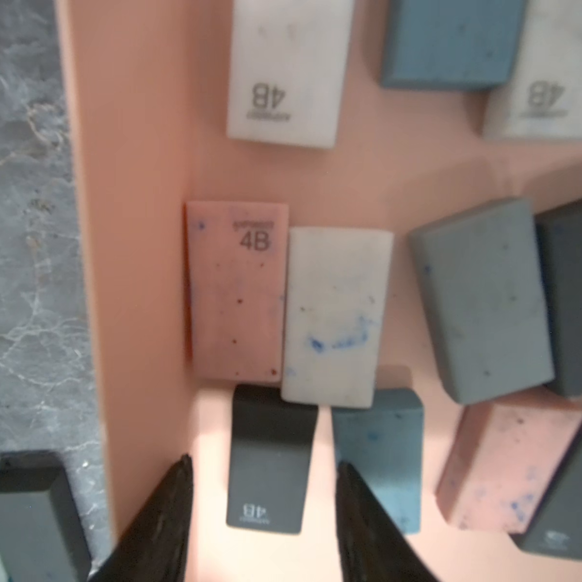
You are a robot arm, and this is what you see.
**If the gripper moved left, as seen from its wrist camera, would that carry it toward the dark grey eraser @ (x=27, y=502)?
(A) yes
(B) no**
A

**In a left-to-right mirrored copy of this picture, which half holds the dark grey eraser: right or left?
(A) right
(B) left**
A

